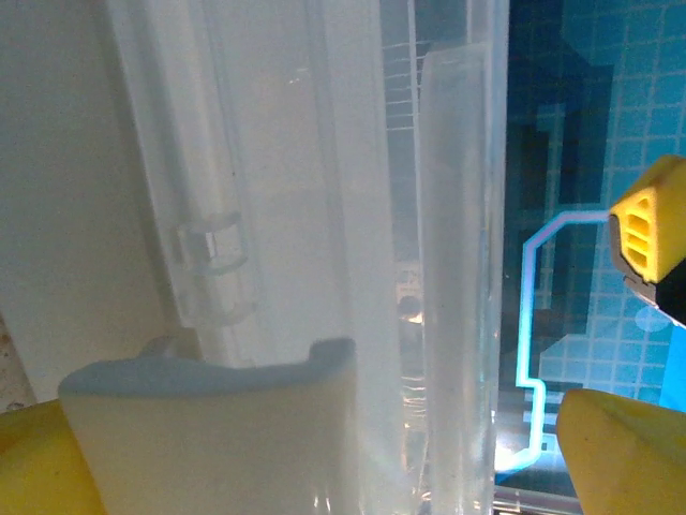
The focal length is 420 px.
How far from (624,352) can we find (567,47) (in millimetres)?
447

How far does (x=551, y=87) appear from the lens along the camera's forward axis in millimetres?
539

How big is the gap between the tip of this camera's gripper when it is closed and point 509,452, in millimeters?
783

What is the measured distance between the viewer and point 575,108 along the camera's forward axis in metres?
0.540

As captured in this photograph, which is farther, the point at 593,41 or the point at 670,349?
the point at 670,349

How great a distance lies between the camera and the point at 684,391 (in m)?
0.624

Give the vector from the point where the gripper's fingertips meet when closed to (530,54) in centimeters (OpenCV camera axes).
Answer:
(24.0, -29.6, 44.0)

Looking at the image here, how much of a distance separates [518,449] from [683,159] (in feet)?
2.336

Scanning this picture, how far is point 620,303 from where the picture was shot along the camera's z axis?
23.81 inches

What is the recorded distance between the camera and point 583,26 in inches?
20.03

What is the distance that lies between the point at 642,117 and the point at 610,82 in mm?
61

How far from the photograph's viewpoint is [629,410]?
0.077m

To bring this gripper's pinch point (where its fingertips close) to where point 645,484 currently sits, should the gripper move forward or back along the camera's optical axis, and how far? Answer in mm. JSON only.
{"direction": "back", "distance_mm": 26}

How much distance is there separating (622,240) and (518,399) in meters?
0.585

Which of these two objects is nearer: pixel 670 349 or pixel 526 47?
pixel 526 47

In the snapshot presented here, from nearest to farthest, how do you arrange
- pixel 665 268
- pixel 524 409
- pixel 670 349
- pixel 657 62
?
pixel 665 268, pixel 657 62, pixel 670 349, pixel 524 409

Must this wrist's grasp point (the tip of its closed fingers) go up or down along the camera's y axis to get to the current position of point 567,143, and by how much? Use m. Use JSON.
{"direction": "up", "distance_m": 0.186}

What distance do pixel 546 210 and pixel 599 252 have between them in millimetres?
97

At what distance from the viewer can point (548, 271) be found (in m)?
0.618

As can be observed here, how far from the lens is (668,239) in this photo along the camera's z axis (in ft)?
0.592

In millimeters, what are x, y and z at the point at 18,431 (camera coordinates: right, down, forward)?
(-55, 30, 71)

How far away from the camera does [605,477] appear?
77 millimetres

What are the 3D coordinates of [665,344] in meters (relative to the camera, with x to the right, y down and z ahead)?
(0.474, 0.130, 0.608)

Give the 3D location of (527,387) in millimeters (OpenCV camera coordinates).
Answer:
(308, 218, 691)

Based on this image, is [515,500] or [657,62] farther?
[515,500]

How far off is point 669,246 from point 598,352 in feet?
1.779

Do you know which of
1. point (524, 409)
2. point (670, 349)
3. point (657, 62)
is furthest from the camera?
point (524, 409)
